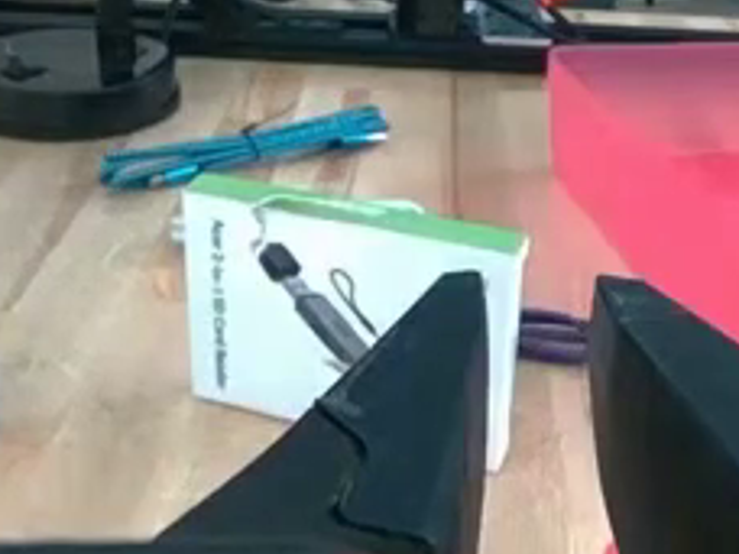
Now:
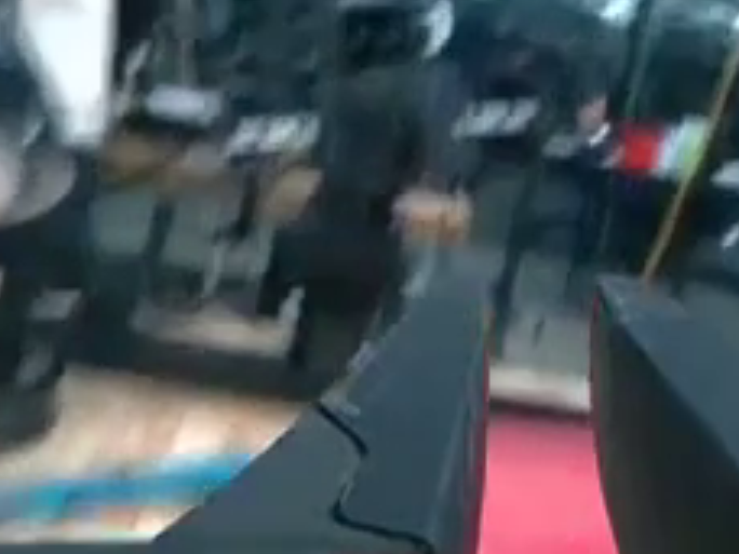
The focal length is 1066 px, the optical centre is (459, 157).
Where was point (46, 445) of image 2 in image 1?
[174, 122]
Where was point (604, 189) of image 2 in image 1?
out of view
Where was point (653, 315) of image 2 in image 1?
on the gripper
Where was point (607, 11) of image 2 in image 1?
out of view
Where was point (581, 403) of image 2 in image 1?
[702, 31]
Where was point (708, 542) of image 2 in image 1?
on the gripper
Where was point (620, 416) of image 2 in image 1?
on the gripper
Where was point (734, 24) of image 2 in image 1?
out of view
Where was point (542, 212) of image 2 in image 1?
out of view
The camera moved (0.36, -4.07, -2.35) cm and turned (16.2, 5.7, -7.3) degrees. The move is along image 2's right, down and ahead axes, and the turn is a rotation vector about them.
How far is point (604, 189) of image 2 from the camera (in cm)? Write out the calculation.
Match in image 1: out of view, so can't triangulate
Depth by eye ≈ 493.3 cm
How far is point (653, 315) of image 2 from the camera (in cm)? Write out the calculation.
Match in image 1: it moves with the camera, so can't triangulate
Depth by eye ≈ 9.5 cm
